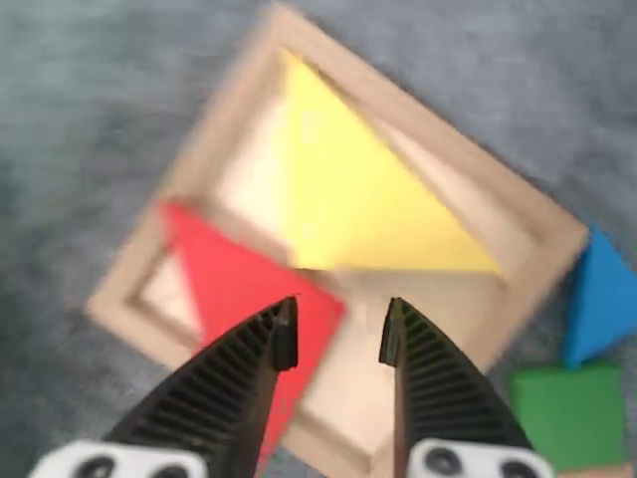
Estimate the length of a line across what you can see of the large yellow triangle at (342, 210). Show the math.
Actual size ≈ 4.9 cm
Edge pixels: (290, 260), (398, 157)
Size in pixels = sqrt((398 - 290)^2 + (260 - 157)^2) = 149 px
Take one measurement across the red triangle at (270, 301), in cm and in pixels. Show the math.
Actual size ≈ 4.1 cm
Edge pixels: (204, 336), (308, 281)
Size in pixels = sqrt((308 - 204)^2 + (336 - 281)^2) = 118 px
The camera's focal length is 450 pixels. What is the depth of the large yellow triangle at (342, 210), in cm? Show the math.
Depth = focal length * actual size / size in pixels = 450 * 4.9 / 149 = 14.8 cm
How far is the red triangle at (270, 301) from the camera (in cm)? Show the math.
Depth = focal length * actual size / size in pixels = 450 * 4.1 / 118 = 15.6 cm
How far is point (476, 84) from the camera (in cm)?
15.0
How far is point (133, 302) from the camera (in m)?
0.159
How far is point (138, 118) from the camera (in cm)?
15.6
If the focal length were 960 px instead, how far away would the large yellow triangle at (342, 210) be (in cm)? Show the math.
Depth = focal length * actual size / size in pixels = 960 * 4.9 / 149 = 31.6 cm
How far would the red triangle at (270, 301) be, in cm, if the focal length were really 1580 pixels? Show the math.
Depth = focal length * actual size / size in pixels = 1580 * 4.1 / 118 = 54.9 cm
